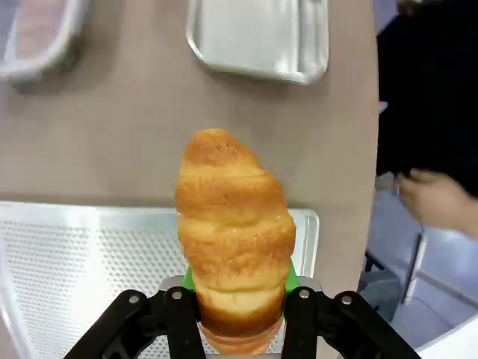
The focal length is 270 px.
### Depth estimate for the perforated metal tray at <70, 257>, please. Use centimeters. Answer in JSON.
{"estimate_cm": 25.2}

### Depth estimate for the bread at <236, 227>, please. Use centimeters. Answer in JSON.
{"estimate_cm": 9.9}

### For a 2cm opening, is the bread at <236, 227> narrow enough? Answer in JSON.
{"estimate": false}

